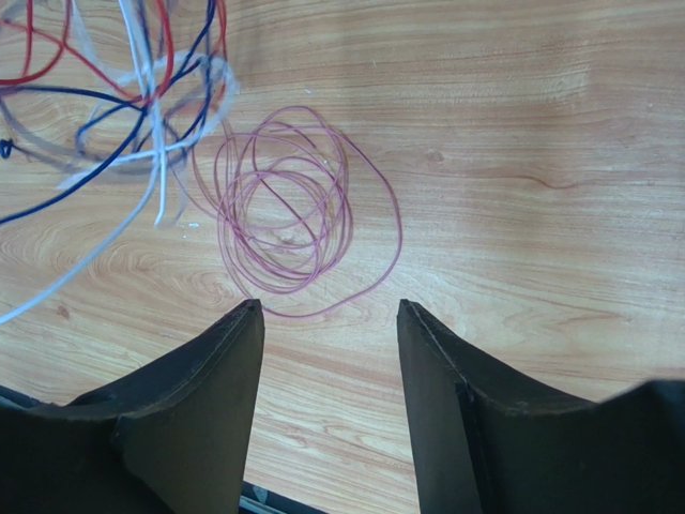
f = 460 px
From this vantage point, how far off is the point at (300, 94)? 10.3 in
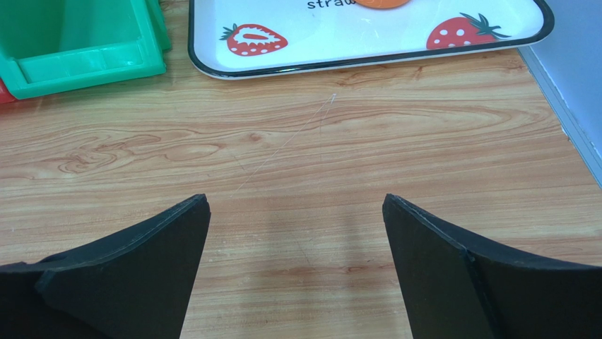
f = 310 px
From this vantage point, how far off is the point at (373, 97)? 10.7 in
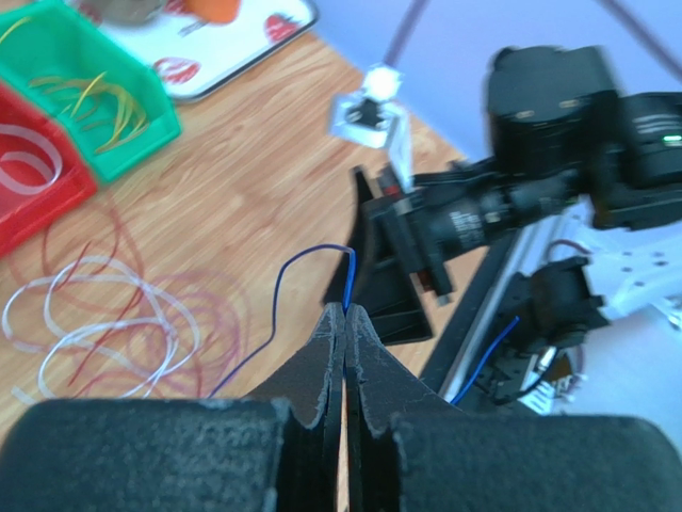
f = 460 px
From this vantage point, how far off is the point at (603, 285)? 18.5 in
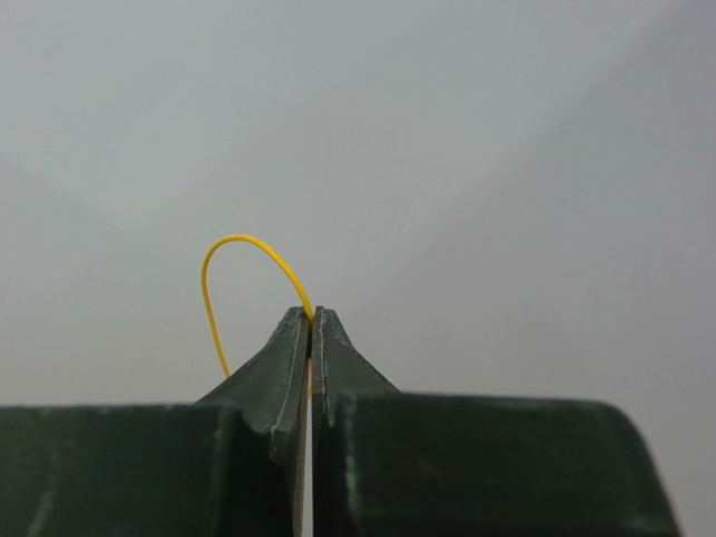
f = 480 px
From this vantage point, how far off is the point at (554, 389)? 17.0 in
